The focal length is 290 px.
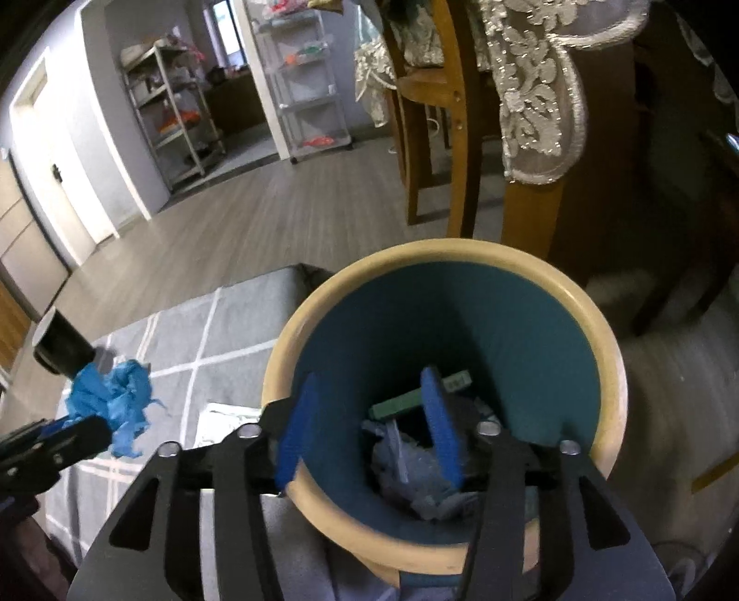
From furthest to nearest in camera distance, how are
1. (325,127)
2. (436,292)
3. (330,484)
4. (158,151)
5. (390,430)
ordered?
(158,151) > (325,127) > (390,430) > (436,292) > (330,484)

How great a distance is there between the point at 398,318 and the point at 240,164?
197.1 centimetres

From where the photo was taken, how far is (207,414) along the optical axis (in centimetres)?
20.9

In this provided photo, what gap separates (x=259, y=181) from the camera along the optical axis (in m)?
1.300

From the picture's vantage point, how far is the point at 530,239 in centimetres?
26.7

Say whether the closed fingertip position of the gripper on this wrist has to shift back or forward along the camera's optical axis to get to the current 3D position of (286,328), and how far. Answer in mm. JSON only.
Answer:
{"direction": "forward", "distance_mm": 92}

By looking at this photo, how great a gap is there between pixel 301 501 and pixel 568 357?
0.749ft

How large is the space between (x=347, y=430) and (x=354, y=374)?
0.061 m

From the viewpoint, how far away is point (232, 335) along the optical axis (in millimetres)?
275

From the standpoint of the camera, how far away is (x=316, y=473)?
0.168m

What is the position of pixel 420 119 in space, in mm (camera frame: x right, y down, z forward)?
(121, -452, 579)

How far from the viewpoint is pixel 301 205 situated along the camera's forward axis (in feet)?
3.209

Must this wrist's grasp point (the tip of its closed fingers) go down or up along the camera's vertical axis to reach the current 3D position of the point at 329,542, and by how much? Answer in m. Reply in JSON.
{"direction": "down", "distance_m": 0.122}

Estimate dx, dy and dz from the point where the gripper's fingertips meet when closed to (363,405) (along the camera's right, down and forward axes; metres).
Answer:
(-0.009, 0.082, 0.197)

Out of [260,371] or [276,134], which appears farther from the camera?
[276,134]

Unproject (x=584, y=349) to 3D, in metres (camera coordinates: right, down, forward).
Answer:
(0.168, 0.034, 0.176)

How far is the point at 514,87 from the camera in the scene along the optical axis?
0.560 feet

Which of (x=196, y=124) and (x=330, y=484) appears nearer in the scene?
(x=330, y=484)

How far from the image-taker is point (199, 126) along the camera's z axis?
1826 mm

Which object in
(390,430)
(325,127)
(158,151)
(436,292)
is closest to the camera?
(436,292)

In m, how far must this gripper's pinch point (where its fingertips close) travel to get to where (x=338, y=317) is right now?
0.126

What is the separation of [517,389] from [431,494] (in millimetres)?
160

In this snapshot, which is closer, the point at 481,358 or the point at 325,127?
the point at 481,358

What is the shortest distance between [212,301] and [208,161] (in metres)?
2.324

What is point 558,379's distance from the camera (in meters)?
0.213

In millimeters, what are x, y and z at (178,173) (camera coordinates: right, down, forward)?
(-1650, -1140, 1851)

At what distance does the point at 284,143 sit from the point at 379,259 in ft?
5.109
